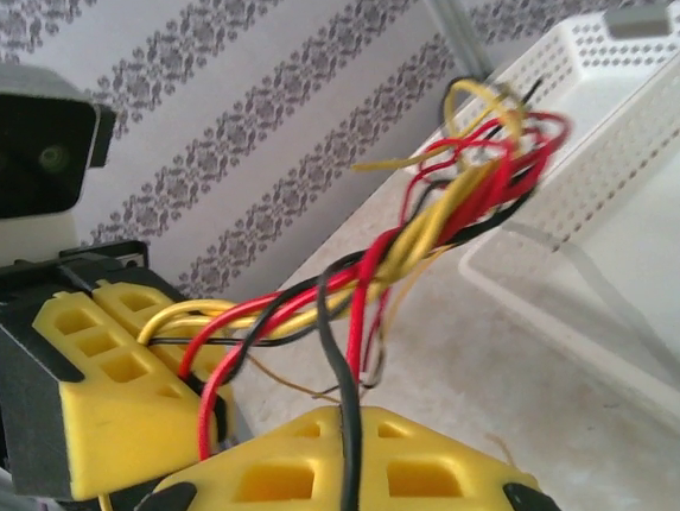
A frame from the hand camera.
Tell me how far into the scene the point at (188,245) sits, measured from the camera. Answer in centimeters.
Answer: The point at (188,245) has a depth from the camera of 72.0 cm.
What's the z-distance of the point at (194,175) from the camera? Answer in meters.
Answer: In camera coordinates, the point at (194,175) has a depth of 0.699 m.
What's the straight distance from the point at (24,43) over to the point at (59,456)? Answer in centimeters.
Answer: The real-world distance between the point at (24,43) and the point at (59,456) is approximately 62.5 cm.
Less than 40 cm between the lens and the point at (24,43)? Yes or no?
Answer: No
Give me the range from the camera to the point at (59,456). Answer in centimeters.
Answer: The point at (59,456) has a depth from the camera of 12.6 cm.
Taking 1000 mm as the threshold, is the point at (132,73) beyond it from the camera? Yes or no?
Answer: No
